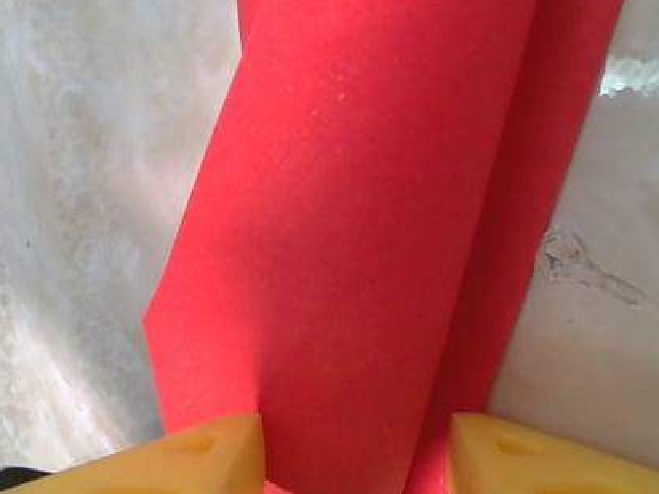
- camera range to the spot at pixel (251,240): 9.7 cm
- camera depth of the spot at pixel (307,362): 9.8 cm
- closer to camera (the spot at pixel (463,448) vs the spot at pixel (10,29)): the spot at pixel (463,448)
- measured depth of the spot at pixel (384,350): 9.1 cm
- true distance the spot at pixel (0,170) to the spot at pixel (251,240): 20.2 cm
- distance from the spot at pixel (10,29) to the spot at pixel (384,350): 19.2 cm
- the spot at pixel (373,493) to the spot at pixel (307,362) straight line: 2.4 cm
